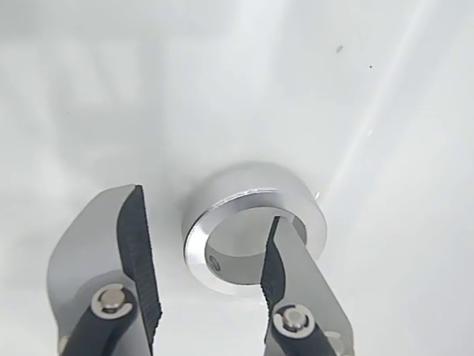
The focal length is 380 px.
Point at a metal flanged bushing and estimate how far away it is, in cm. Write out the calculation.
Location: (229, 214)
Opposite edges: (186, 265), (308, 190)
Size in pixels = sqrt((308 - 186)**2 + (265 - 190)**2) = 143 px
Physical size ~ 4.8 cm
Distance = focal length * physical size / size in pixels = 380 * 4.8 / 143 = 12.8 cm
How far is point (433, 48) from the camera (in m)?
0.112
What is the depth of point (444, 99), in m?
0.122
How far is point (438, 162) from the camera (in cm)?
13.8
